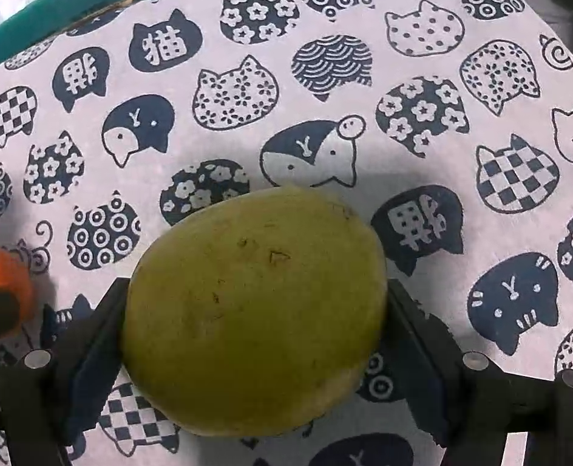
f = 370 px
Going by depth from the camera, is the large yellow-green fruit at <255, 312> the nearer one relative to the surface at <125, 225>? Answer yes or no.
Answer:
yes
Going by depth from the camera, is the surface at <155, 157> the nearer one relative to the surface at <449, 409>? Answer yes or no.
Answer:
no
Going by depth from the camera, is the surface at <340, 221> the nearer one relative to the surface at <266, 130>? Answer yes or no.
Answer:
yes
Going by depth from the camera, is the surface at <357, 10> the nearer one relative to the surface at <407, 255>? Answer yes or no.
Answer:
no
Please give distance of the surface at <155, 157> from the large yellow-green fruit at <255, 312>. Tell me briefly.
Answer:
About 11 cm.
